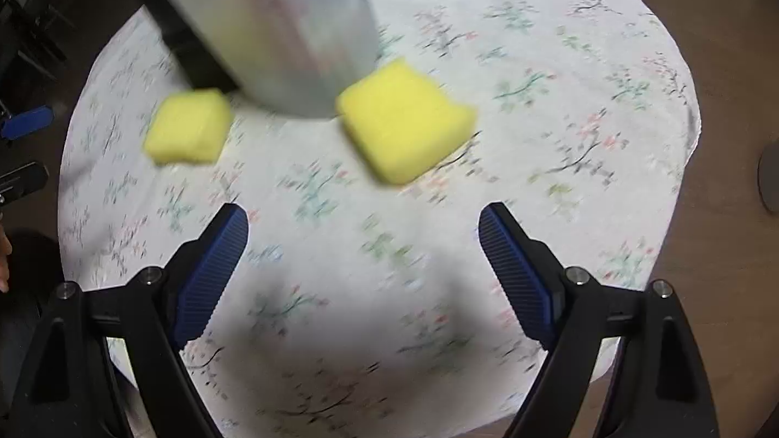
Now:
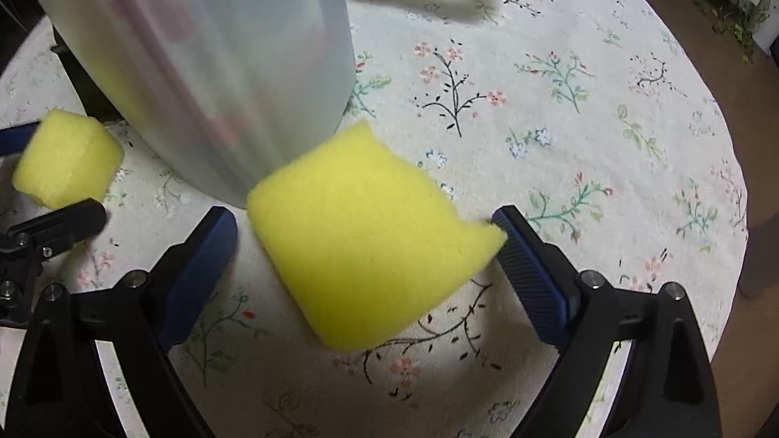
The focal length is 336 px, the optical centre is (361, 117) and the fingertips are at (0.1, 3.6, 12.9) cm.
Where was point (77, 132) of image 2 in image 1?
[201, 101]
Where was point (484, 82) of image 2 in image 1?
[461, 28]
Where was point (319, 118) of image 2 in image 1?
[364, 62]
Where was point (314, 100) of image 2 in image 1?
[362, 47]
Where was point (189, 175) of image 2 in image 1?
[293, 105]
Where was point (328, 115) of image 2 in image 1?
[368, 61]
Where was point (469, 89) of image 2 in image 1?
[452, 33]
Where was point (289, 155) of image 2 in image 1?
[354, 79]
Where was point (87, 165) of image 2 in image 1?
[213, 120]
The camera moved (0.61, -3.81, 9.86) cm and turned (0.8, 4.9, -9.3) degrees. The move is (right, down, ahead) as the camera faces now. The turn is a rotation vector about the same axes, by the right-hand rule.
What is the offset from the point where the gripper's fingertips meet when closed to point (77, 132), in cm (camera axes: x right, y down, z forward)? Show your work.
Same point in image 1: (201, 101)
Lens distortion: too large to triangulate
Estimated depth ≈ 12.0 cm
Right of the camera ≈ -13.9 cm
Down from the camera ≈ 0.7 cm
Offset = (right, down, depth) - fingertips = (-13.9, 0.7, 12.0) - (0.1, 3.6, 12.9) = (-14.0, -2.9, -0.9) cm
Would the fingertips close on that exact spot? no
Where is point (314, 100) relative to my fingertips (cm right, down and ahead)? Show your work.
Same point in image 1: (362, 47)
Lens distortion: small
Without the rotation = (362, 47) rotated by (-0.8, -4.9, 9.3) degrees = (344, 50)
Parallax in y = 50 - 100 = -50 px
Pixels from centre = 50 - 117 = -67 px
Depth = (focal length × move down - pixels from centre × move ahead) / parallax = (336 × (-3.81) - (-67) × 9.86) / (-50) = (-1280.16 - (-660.62)) / (-50) = -619.54 / (-50) = 12.4 cm
Right of the camera = (x - centre x) × depth / focal length = (314 - 361) × 12.4 / 336 = -1.7 cm
Down from the camera = (y - centre y) × depth / focal length = (100 - 117) × 12.4 / 336 = -0.6 cm
Offset = (right, down, depth) - fingertips = (-1.7, -0.6, 12.4) - (0.1, 3.6, 12.9) = (-1.8, -4.2, -0.5) cm
Would the fingertips close on that exact spot? no
